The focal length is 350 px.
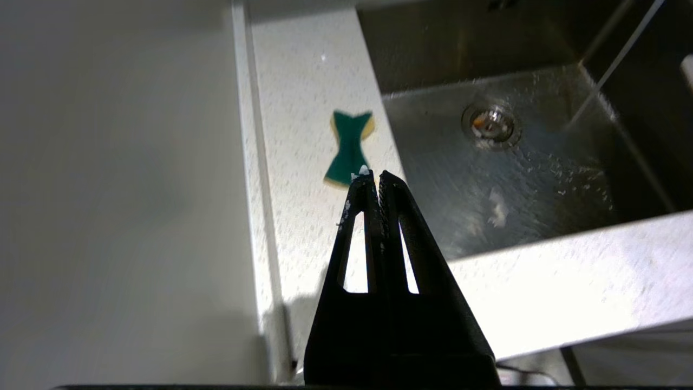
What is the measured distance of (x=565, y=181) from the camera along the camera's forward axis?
615 mm

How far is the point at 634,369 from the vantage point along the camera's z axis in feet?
2.538

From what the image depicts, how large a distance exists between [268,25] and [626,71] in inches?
25.13

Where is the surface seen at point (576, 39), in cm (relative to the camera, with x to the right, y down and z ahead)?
(44.2, -30.8, 67.3)

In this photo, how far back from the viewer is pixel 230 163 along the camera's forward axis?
33.8cm

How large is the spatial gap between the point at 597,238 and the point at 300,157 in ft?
1.066

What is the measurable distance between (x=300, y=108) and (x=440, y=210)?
0.302 m

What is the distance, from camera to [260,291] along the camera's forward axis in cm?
32.4

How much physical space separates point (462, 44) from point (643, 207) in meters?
0.417

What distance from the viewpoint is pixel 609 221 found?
58.0 cm

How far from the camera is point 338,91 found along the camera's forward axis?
0.451 metres

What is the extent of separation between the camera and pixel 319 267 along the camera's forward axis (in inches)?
13.96

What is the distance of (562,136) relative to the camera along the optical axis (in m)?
0.656

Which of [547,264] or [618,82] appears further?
[618,82]

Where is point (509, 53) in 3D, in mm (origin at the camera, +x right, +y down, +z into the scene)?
(313, -281, 677)

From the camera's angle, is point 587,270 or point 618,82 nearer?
point 587,270

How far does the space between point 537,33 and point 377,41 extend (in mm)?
304

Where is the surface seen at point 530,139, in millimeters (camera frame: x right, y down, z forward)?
(344, -112, 657)

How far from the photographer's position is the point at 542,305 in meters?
0.329

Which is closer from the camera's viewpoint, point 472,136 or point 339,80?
point 339,80

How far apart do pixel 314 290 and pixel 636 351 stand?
0.815 metres
